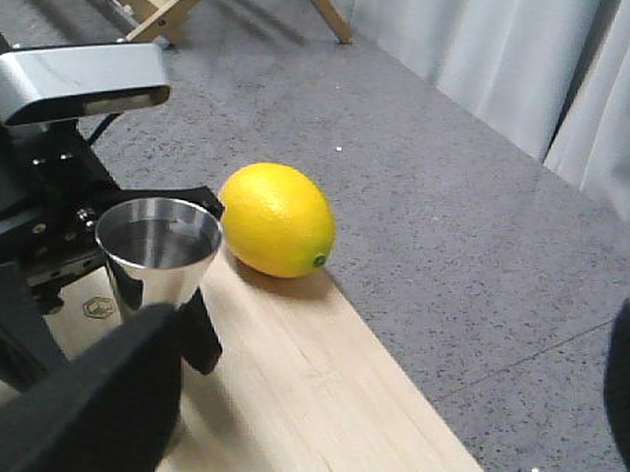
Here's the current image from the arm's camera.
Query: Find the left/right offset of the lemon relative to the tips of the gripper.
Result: 7.2 cm left
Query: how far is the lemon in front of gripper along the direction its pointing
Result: approx. 26.4 cm
